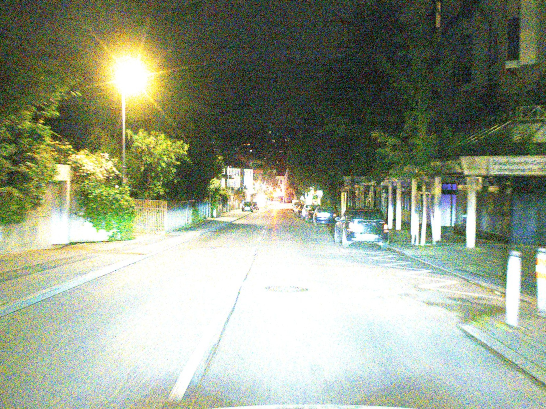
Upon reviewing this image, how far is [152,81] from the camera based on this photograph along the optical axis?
29652 millimetres

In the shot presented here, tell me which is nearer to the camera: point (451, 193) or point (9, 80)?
point (9, 80)

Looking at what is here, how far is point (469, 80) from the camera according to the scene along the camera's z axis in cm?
2908

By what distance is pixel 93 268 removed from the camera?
1236cm

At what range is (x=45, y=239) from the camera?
673 inches

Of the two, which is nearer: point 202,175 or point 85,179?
point 85,179

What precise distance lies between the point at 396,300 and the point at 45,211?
12.1m

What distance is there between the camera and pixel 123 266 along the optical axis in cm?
1347

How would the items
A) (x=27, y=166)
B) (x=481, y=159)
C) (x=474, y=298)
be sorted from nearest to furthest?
(x=474, y=298), (x=27, y=166), (x=481, y=159)

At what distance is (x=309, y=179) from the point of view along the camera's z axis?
60988 millimetres

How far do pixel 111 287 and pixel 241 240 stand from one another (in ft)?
44.2

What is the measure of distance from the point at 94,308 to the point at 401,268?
8128 mm

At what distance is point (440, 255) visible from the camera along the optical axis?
670 inches

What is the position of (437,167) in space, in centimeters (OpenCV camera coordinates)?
(650, -139, 2151)

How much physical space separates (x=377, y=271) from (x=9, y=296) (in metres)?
7.78

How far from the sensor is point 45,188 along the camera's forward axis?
53.9ft

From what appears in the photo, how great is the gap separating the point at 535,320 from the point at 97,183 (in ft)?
58.1

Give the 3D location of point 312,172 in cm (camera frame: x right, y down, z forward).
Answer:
(432, -332, 6053)

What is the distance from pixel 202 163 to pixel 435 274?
2620 cm

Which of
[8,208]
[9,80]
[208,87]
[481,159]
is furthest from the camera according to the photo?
[208,87]

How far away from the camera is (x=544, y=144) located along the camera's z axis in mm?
17468

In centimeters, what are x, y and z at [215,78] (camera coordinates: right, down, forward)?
(-286, -602, 2758)
